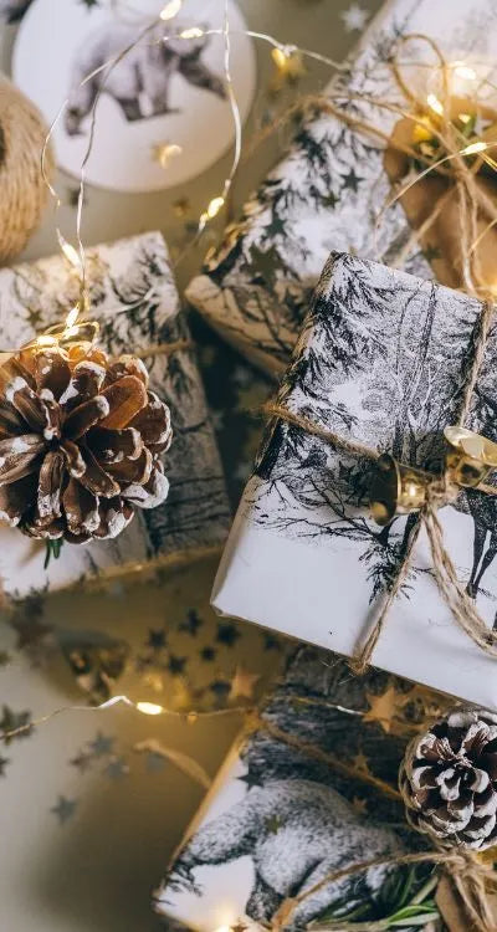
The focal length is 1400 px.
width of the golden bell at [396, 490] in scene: 1.8 cm
